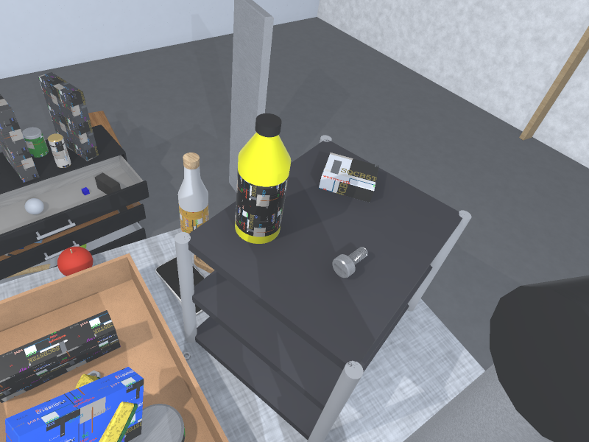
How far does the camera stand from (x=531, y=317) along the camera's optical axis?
0.209 metres

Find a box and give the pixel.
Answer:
[80,412]

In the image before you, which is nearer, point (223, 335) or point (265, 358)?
point (265, 358)

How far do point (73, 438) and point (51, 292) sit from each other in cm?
30.5

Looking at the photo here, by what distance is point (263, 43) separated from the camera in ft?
5.443

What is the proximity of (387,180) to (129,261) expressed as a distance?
1.653 feet

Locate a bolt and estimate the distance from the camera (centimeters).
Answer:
(348, 262), 54.8 centimeters

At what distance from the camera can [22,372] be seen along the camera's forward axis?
614mm

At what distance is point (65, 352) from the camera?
64.1 cm

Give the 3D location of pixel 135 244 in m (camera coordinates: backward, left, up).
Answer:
(-0.909, 0.347, -0.052)

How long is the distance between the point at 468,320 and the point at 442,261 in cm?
144.6

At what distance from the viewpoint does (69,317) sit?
0.770 meters

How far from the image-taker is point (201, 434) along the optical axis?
66.3cm

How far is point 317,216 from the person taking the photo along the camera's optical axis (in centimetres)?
64.3

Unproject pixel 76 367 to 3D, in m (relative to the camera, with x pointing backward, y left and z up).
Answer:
(-0.709, 0.371, -0.251)

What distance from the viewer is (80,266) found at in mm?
802

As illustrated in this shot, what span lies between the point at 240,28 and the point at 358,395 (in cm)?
157.9

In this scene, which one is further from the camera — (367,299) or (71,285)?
(71,285)

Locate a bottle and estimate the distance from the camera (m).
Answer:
(262,182), 0.506 m

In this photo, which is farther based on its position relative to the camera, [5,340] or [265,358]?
[5,340]
